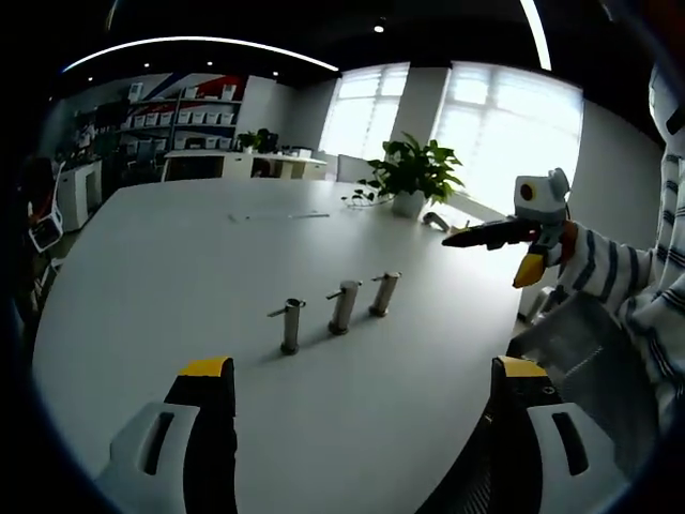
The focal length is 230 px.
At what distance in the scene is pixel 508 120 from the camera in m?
1.709

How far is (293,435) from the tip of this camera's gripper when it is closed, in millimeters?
97

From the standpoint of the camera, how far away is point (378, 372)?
0.715 ft

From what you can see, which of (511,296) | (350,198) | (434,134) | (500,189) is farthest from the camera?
(434,134)

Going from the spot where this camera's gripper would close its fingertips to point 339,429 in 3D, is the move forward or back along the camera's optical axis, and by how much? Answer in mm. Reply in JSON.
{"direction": "forward", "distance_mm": 34}

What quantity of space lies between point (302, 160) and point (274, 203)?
109.88 inches

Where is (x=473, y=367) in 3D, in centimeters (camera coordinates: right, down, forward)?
(15.0, 13.8, 24.5)

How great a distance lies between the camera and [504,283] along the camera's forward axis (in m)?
0.553

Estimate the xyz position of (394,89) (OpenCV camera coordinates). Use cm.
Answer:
(54.6, -264.6, 270.2)

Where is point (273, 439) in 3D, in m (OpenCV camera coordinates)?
(-0.066, 0.137, 0.125)

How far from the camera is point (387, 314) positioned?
31.3 centimetres

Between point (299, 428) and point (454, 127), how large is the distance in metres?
2.946

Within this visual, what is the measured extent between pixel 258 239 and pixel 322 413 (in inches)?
13.88

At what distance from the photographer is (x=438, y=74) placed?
2058 mm

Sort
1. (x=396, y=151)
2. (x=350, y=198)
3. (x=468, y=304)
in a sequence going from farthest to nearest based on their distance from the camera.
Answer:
(x=350, y=198) > (x=396, y=151) > (x=468, y=304)

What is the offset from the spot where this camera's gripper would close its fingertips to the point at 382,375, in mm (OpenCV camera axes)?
(21, 60, 99)

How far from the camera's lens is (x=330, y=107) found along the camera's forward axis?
3.646 metres

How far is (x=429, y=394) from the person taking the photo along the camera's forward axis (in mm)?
200

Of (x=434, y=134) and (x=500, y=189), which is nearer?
(x=500, y=189)

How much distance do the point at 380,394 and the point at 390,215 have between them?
0.751 m

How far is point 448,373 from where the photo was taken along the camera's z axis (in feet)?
0.762

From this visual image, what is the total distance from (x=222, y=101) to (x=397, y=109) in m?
3.678

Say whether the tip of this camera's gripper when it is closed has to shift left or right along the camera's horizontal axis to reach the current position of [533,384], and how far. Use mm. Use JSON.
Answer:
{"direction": "right", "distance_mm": 71}

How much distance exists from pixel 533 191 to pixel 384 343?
0.273 metres

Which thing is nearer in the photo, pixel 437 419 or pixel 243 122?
pixel 437 419

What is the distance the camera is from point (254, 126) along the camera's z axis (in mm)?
4073
